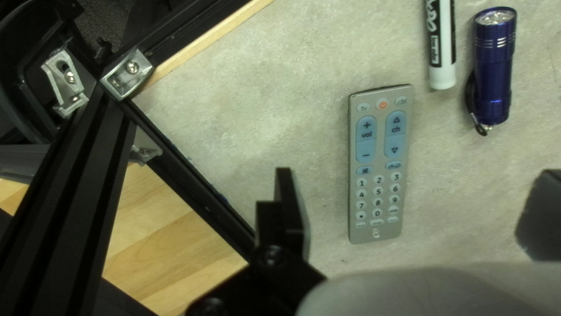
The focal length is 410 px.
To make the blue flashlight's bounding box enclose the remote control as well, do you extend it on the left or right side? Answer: Left
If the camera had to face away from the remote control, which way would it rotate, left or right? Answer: Left
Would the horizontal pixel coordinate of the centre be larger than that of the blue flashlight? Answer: No
